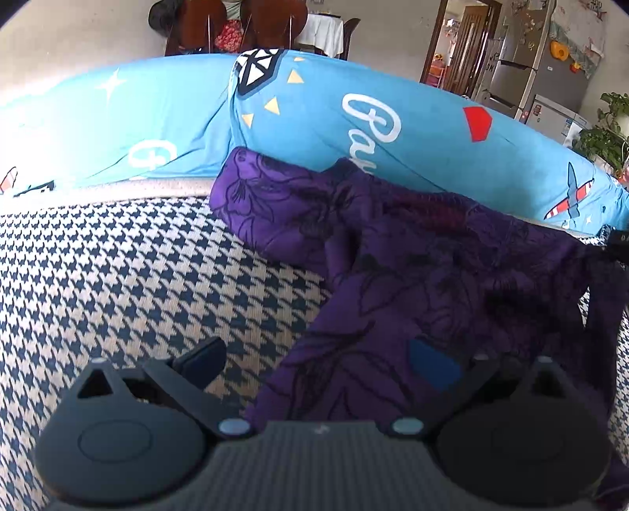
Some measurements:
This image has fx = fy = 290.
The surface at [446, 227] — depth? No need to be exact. 288 millimetres
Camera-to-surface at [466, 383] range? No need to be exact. 75 millimetres
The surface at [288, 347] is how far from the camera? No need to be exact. 225 millimetres
